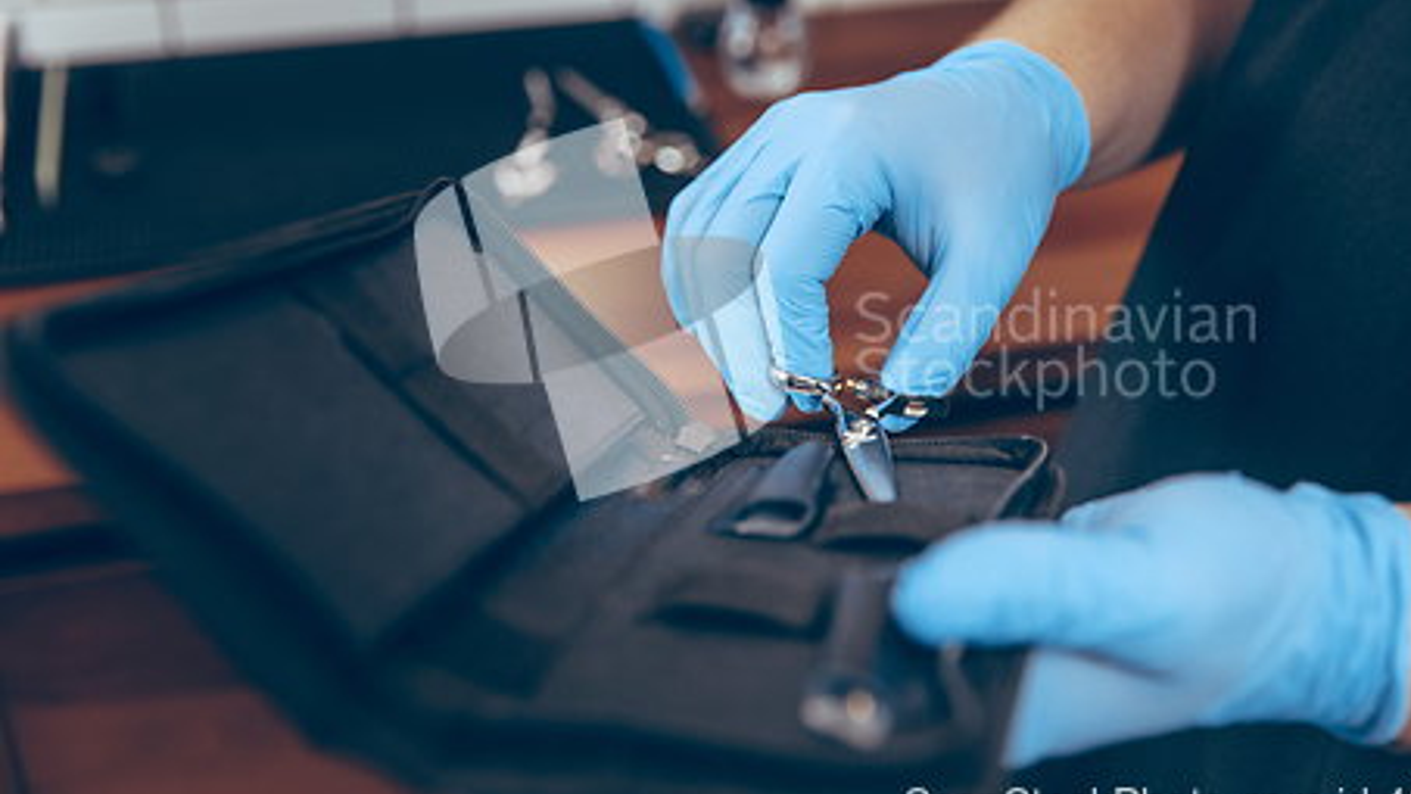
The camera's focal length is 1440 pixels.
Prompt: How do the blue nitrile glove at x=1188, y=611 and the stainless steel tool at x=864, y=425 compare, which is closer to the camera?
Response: the blue nitrile glove

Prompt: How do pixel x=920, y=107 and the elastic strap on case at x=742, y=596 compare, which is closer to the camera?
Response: the elastic strap on case at x=742, y=596

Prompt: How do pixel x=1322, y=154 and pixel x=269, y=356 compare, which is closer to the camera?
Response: pixel x=269, y=356

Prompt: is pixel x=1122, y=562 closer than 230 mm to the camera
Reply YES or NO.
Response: NO

